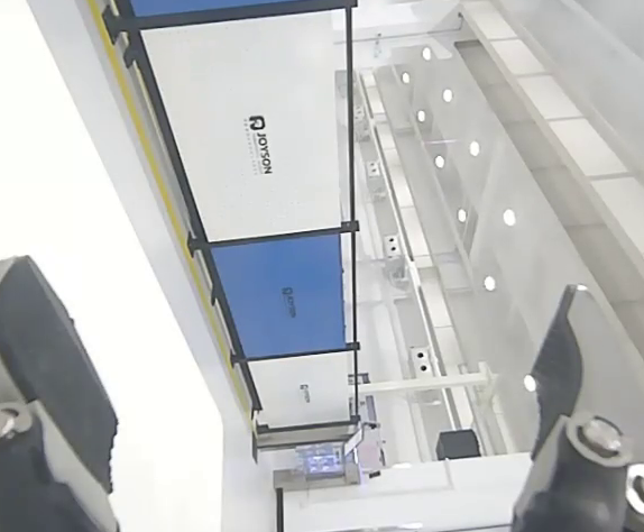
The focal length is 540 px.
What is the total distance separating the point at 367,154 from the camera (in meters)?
6.758

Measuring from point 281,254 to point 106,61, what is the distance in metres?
1.257

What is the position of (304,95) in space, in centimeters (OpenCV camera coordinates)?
(-7.4, -72.7, 221.7)

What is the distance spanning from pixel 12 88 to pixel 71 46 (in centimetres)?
175.8

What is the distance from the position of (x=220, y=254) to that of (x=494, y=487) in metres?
2.821

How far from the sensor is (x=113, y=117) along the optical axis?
2136 millimetres

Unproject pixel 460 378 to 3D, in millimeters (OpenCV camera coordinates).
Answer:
(1372, 1120, 5239)

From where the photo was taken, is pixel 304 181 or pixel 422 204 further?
pixel 422 204

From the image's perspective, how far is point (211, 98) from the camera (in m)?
2.226

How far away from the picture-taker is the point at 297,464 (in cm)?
427.6

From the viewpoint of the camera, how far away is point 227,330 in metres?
3.318

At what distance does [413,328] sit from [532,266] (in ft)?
5.168

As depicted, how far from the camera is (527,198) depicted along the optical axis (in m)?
4.651

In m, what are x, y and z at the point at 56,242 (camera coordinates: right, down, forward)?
(-0.227, -0.019, 0.433)

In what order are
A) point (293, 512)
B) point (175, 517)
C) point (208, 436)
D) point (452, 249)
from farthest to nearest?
point (452, 249) > point (293, 512) > point (208, 436) > point (175, 517)

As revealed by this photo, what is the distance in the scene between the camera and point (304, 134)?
233.5 cm

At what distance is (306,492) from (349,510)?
36.6 centimetres

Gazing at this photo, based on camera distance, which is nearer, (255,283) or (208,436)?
(208,436)

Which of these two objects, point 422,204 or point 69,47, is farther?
point 422,204

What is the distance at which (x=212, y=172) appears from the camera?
246.5 cm

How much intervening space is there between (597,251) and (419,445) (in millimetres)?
2481

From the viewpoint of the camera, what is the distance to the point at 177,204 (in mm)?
2600

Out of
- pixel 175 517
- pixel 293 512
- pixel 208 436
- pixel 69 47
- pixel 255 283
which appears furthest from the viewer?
pixel 293 512
